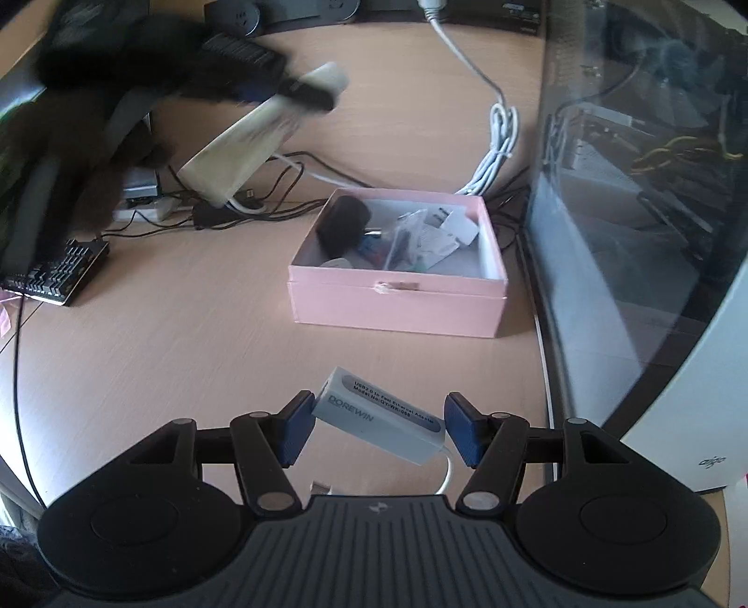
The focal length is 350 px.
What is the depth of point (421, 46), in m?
0.36
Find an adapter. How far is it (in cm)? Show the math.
Position in the image: (381, 423)
Edges: (372, 445), (397, 397)
Size in the image = √((397 - 372)² + (445 - 397)²) = 54 px
Physical size ≈ 2.2 cm
Distance from the camera = focal length × physical size / size in the image = 350 × 2.2 / 54 = 14.3 cm
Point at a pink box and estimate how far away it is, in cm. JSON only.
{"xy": [398, 307], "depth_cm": 31.7}
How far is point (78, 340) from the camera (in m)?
0.33
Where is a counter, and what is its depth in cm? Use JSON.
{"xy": [164, 337], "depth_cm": 33.4}
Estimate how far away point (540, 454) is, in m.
0.08
